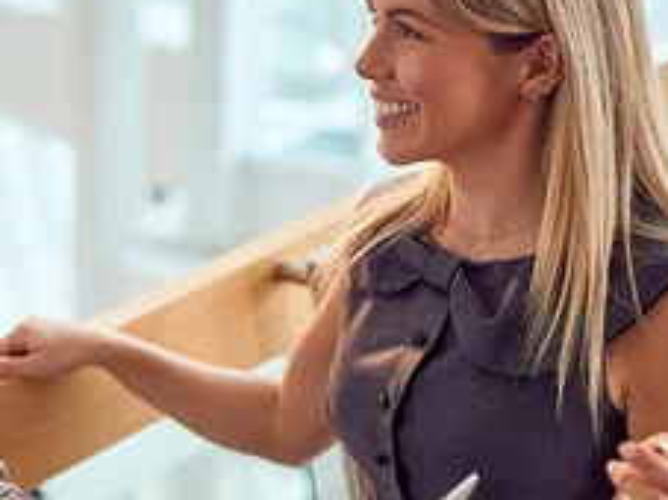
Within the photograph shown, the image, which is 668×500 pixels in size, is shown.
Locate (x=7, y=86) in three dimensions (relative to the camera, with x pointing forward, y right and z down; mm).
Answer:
(7718, -1476, -743)

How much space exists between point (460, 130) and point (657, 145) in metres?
0.20

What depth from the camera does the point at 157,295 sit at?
204cm

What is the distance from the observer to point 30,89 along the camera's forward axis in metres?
7.61

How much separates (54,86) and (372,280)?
5.88 metres

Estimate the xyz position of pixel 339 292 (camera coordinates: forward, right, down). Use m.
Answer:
(1.88, 0.01, 0.05)

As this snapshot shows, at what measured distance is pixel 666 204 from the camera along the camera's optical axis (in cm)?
171

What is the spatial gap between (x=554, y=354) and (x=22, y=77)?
626 cm

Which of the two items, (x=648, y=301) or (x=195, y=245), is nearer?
(x=648, y=301)

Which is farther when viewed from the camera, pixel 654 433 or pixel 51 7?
pixel 51 7

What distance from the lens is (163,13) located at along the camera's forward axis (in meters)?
7.02

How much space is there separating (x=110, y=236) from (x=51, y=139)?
203 centimetres

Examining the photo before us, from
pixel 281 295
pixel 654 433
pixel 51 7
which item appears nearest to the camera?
pixel 654 433

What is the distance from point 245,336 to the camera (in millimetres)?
2126

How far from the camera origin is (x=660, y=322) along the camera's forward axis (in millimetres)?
1625

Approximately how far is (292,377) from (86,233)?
4401 millimetres

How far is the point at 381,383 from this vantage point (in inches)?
68.6

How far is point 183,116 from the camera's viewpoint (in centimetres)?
658

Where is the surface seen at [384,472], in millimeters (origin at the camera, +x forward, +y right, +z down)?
(1730, 50, 222)

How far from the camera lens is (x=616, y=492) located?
1.66 metres

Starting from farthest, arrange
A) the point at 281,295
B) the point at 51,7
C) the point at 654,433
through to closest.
1. the point at 51,7
2. the point at 281,295
3. the point at 654,433

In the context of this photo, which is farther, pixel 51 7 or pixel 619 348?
pixel 51 7

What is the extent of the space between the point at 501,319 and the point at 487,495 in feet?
0.57
